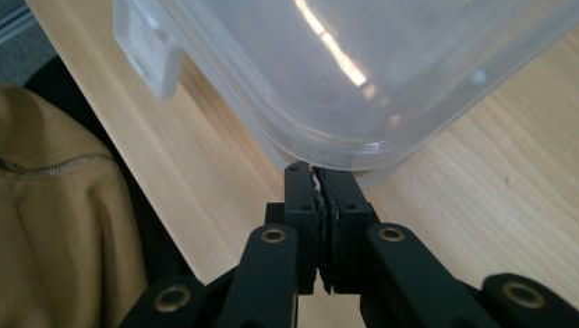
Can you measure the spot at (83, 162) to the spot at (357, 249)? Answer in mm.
approx 300 millimetres

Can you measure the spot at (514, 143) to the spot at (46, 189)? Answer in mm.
approx 387 millimetres

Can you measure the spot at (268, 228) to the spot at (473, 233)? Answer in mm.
approx 192 millimetres

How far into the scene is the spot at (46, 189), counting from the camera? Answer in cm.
Approximately 27.0 centimetres.

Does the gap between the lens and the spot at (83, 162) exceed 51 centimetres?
No.

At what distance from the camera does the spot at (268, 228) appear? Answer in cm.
7.3 centimetres or so.

